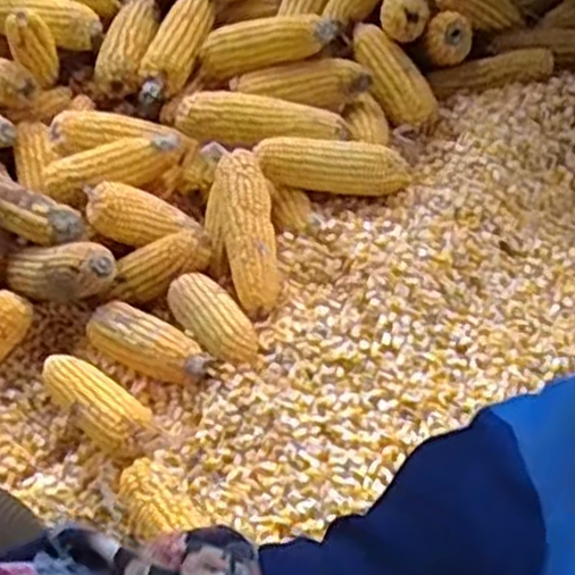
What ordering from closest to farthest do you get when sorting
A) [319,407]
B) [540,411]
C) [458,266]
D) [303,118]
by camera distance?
[540,411], [319,407], [458,266], [303,118]

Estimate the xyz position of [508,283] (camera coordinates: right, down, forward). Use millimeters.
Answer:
(226, -4, 885)

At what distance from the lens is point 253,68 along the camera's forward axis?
3.459 ft

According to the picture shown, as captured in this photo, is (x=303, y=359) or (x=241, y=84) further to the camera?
(x=241, y=84)

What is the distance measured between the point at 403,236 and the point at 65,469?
1.375 feet

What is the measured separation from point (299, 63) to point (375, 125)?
12.1cm

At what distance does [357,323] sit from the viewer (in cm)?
84.7

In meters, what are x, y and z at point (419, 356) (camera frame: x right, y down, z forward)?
(0.125, 0.065, 0.817)

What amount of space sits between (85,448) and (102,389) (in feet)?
0.237

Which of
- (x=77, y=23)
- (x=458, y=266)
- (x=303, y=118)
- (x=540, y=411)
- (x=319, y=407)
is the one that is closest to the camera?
(x=540, y=411)

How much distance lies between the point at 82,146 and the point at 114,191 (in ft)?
0.399

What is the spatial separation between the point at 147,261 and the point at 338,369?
9.86 inches

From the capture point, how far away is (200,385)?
86.3cm

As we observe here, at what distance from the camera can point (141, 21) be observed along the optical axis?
1.138 metres

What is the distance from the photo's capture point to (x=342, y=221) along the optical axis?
943 mm

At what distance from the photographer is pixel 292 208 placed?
0.962 meters

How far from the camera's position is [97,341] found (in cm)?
91.2

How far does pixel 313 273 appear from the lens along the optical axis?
3.004 feet

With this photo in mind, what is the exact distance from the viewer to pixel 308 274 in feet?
3.009

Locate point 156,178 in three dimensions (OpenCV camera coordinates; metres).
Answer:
(-0.152, -0.125, 1.017)

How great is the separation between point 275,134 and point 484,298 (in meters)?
0.308

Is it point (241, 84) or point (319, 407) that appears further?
point (241, 84)

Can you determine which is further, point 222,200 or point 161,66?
point 161,66
